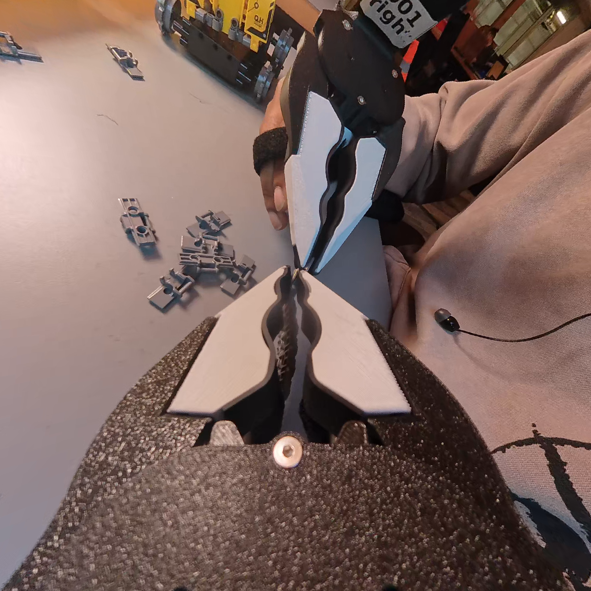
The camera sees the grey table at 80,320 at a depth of 13 cm.
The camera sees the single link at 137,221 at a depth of 17 cm.
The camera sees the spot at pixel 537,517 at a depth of 14 cm.
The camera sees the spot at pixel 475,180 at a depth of 30 cm.
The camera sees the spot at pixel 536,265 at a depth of 19 cm.
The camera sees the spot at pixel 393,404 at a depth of 7 cm.
